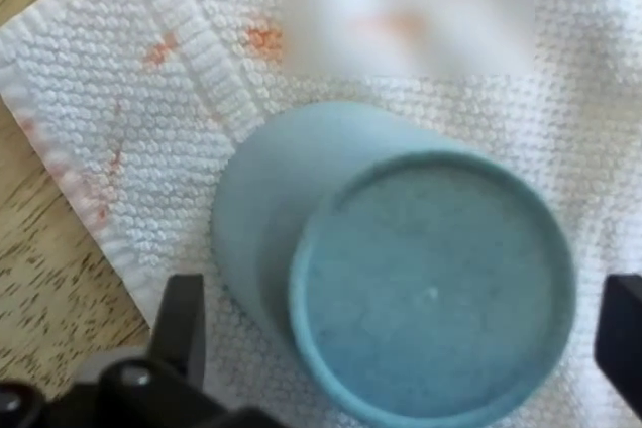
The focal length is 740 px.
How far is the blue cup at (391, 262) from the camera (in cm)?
13.3
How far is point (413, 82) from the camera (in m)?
0.260
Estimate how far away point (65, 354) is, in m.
0.268
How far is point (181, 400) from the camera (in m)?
0.109
